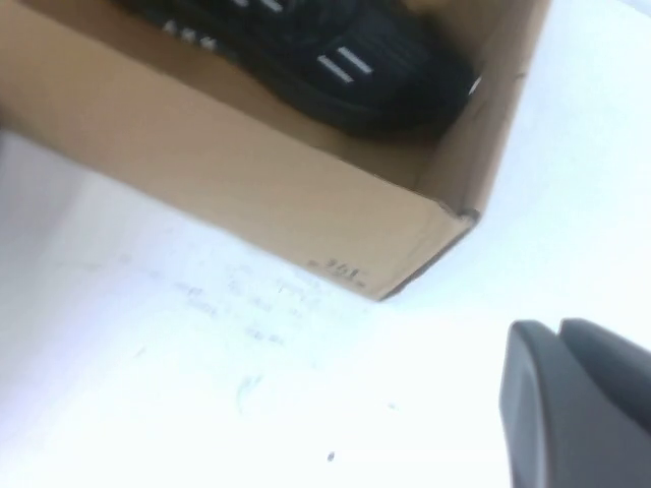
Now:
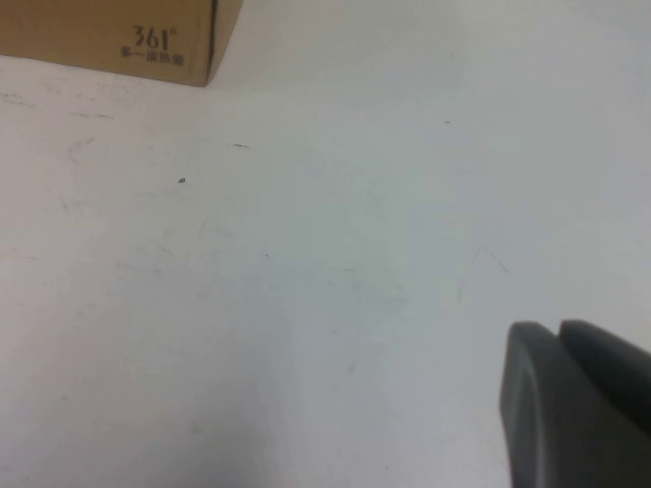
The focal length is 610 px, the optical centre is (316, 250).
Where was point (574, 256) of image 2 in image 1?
out of view
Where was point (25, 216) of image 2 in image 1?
out of view
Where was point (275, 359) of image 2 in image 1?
out of view
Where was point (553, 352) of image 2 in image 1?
on the gripper
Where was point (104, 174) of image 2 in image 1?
out of view
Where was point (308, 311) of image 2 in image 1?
out of view
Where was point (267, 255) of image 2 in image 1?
out of view
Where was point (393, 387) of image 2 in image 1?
out of view
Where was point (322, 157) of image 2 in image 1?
out of view
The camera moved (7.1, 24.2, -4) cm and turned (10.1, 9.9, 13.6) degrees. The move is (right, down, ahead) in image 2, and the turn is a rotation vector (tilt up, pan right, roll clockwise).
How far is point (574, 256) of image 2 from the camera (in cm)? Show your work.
Same point in image 1: out of view, so can't triangulate
Depth ~ 28.7 cm
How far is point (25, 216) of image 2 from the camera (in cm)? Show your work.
Same point in image 1: out of view, so can't triangulate
Depth ~ 24.1 cm
